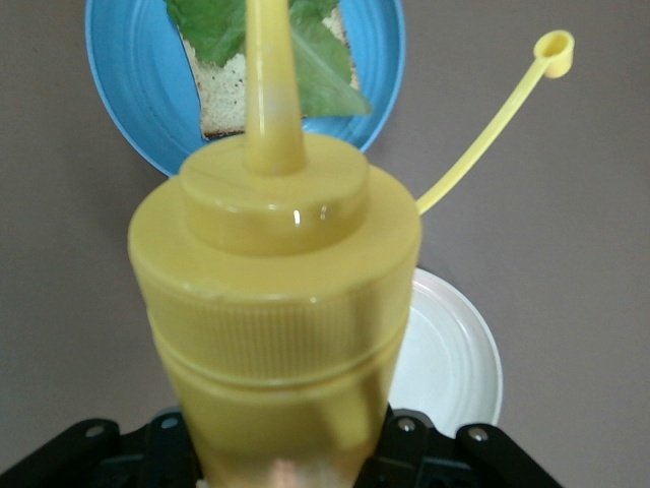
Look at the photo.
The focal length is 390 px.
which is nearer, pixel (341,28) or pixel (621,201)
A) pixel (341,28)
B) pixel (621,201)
A) pixel (341,28)
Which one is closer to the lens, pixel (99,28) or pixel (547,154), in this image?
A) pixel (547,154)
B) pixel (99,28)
B) pixel (99,28)
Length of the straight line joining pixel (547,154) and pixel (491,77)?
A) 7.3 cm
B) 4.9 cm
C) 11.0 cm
A) 7.3 cm
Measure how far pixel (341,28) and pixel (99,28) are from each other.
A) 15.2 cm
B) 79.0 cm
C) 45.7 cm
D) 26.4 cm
A) 15.2 cm
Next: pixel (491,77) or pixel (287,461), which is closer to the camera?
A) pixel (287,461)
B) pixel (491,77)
A) pixel (287,461)
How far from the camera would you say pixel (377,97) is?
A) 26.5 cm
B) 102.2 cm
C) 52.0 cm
A) 26.5 cm
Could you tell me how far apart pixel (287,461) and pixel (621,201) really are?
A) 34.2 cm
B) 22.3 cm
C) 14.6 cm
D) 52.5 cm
A) 34.2 cm
